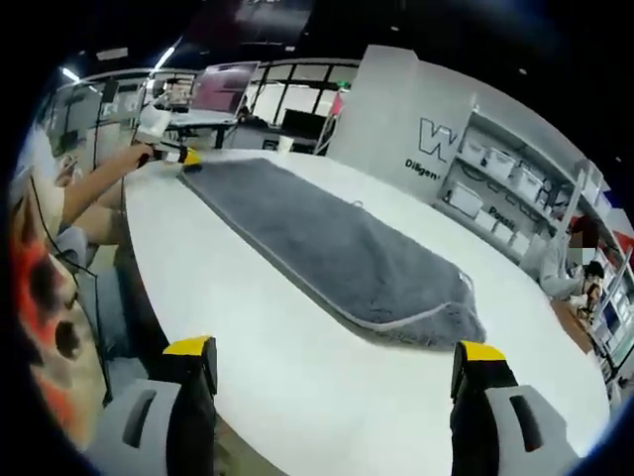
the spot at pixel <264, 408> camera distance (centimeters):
11.3
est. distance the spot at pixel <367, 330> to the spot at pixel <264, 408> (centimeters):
13.4
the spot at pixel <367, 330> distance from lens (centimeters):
21.0
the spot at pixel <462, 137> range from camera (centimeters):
199.1
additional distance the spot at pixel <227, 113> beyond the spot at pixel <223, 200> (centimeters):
24.5
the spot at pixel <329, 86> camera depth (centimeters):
314.1
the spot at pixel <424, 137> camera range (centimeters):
227.0
